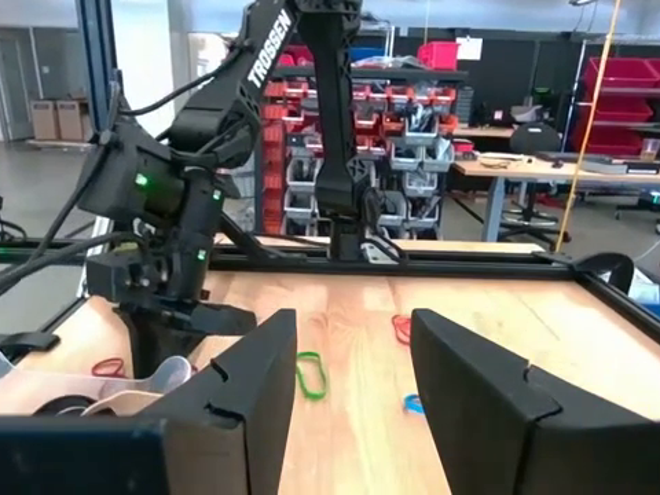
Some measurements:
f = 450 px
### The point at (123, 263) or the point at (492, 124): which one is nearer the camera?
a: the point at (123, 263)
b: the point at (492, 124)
a

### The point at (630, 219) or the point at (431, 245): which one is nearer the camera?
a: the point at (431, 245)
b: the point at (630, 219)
a

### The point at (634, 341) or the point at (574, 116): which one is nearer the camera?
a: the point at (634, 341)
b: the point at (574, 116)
a

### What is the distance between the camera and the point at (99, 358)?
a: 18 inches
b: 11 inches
a

